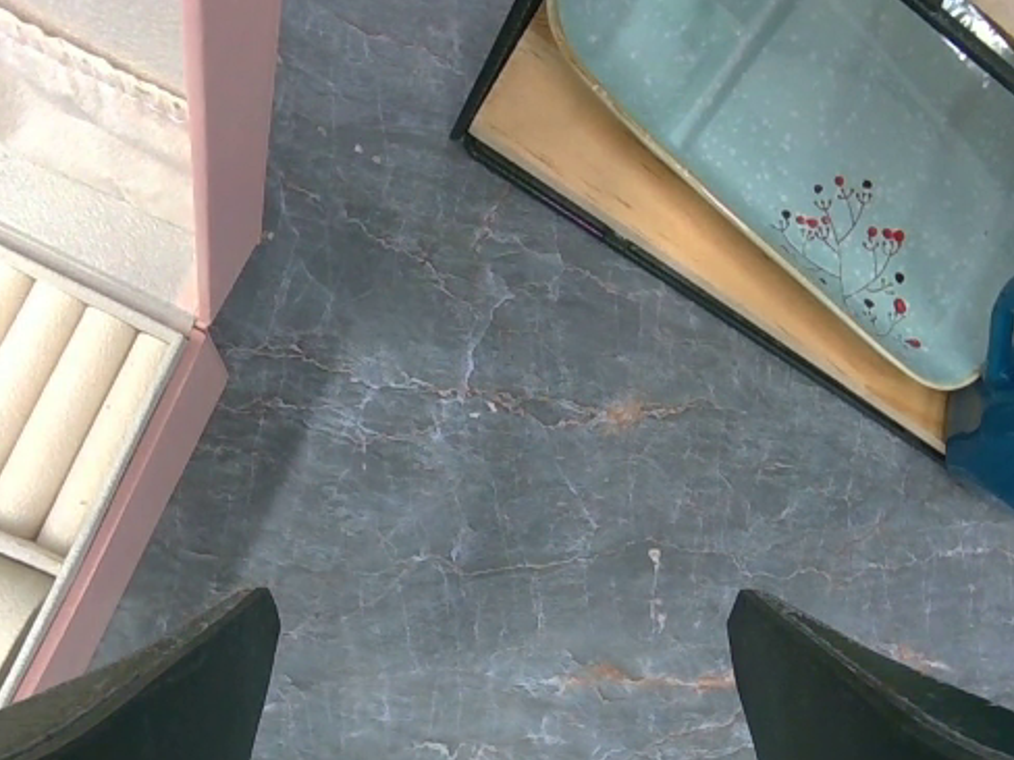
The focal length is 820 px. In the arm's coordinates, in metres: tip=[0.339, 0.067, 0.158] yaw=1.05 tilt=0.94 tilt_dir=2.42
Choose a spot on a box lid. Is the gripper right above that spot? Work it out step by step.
Box lid: at (84, 129)
Going straight down, the gripper lands at: (397, 572)
Gap right in the picture ~ -0.079 m
Gap up in the picture ~ 0.099 m
Picture right, in the arm's axes = (cos(yaw), sin(yaw)) = (cos(1.05), sin(1.05)) = (0.498, 0.867)
Picture up, in the arm's axes = (-sin(yaw), cos(yaw)) = (-0.867, 0.498)
Move = gap right * picture right + gap up * picture up = -0.079 * (0.498, 0.867) + 0.099 * (-0.867, 0.498) = (-0.125, -0.019) m
Goal = tip + move = (0.339, 0.067) + (-0.125, -0.019) = (0.214, 0.048) m
Distance to move = sqrt((-0.125)**2 + (-0.019)**2) = 0.126 m
Lined up (within 0.02 m)? 0.126 >= 0.02, so no
